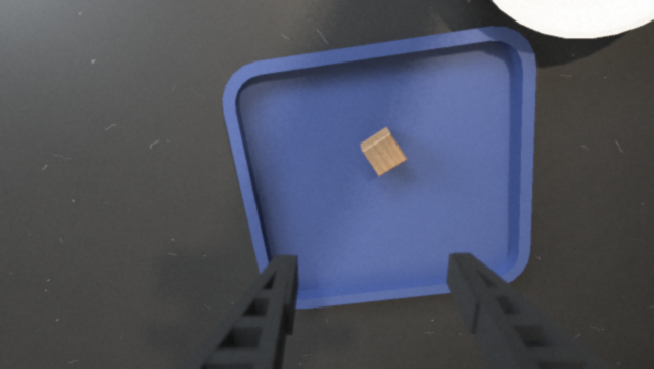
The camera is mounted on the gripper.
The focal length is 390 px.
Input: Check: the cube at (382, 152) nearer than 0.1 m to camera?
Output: nope
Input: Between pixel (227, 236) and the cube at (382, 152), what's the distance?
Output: approx. 0.126 m
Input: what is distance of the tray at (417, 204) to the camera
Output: approx. 0.262 m
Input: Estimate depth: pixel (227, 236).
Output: approx. 0.275 m
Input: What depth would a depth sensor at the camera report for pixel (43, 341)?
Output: approx. 0.309 m
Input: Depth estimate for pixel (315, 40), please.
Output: approx. 0.232 m
